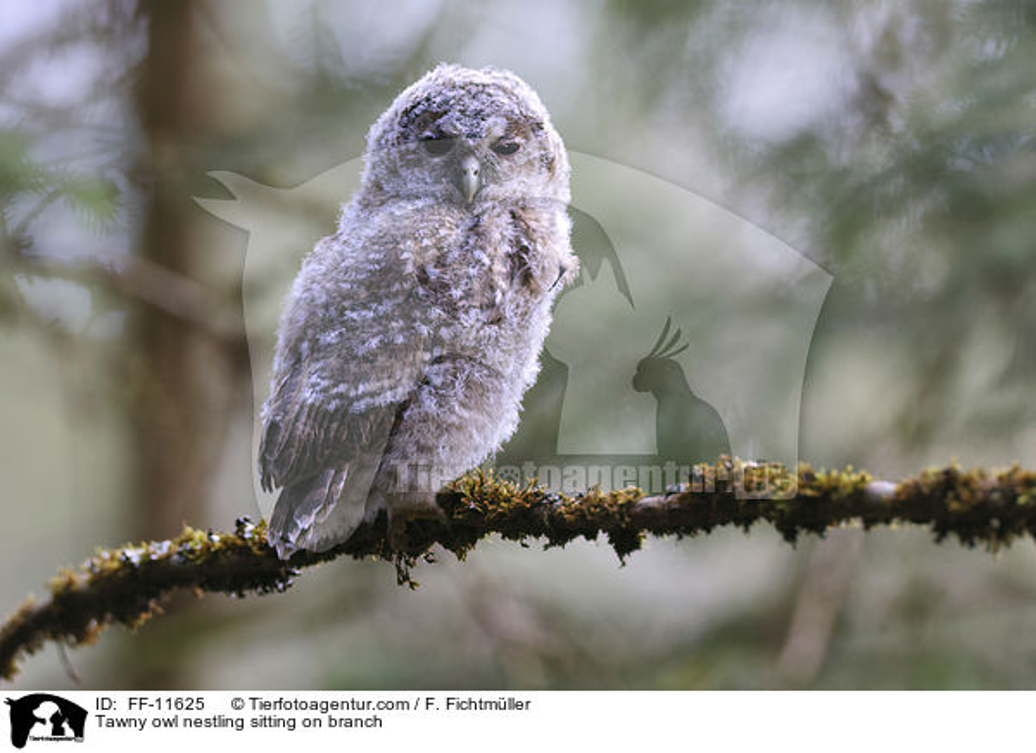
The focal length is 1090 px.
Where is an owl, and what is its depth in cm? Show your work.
Pixel: (418, 311)
Edges: (315, 550), (515, 76)
Span in pixels = sqrt((515 - 315)^2 + (550 - 76)^2) = 514 px
Physical span ≈ 25.5 cm
Distance from the camera = focal length * physical span / span in pixels = 1090 * 25.5 / 514 = 54.1 cm
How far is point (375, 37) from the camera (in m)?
0.760
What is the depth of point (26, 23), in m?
0.776
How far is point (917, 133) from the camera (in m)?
0.679
